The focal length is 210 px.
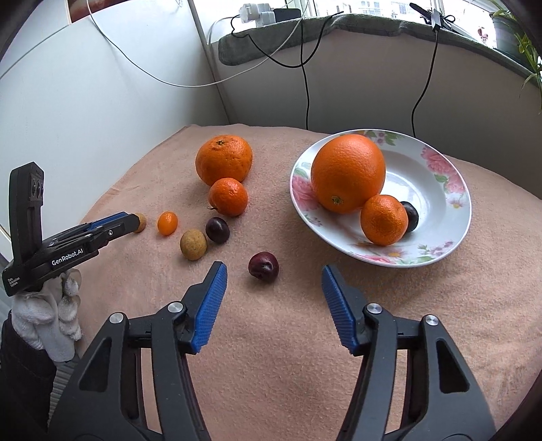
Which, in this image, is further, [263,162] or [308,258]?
[263,162]

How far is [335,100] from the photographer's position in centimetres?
36.3

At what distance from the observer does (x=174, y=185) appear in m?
0.285

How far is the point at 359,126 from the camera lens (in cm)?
37.7

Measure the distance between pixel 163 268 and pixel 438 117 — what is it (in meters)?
0.487

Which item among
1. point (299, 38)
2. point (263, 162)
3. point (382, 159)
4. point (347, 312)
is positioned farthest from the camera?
point (299, 38)

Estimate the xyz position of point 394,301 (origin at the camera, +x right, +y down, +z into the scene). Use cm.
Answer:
(8.9, 6.3, 12.3)

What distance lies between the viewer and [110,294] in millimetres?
173

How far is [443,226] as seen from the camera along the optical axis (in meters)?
0.130

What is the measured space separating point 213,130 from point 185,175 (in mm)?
143

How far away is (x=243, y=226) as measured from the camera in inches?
8.08

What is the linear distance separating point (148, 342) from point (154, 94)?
47.7 centimetres

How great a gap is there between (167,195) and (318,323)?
0.826 feet

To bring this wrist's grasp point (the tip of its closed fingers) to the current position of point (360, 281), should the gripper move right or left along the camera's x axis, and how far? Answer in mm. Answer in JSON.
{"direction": "right", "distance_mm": 65}

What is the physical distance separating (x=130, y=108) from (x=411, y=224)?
0.493 m

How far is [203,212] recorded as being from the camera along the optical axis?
0.232 meters

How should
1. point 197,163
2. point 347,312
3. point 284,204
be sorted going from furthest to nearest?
point 197,163 > point 284,204 > point 347,312

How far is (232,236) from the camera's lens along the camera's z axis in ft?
0.654

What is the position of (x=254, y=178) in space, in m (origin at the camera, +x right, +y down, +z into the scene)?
(-0.021, -0.043, 0.251)

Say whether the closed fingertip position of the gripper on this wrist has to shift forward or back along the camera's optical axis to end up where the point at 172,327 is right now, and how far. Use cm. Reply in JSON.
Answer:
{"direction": "back", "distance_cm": 6.8}

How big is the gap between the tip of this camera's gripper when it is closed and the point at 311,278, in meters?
0.040

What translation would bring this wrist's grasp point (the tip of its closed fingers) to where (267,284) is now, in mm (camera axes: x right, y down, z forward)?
(-5, 19, 29)

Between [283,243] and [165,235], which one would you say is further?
[165,235]

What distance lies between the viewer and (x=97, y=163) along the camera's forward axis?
28.9cm

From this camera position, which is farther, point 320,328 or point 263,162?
point 263,162

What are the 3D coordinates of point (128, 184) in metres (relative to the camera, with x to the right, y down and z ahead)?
(-0.279, -0.058, 0.333)

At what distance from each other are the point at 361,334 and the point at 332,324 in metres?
0.070
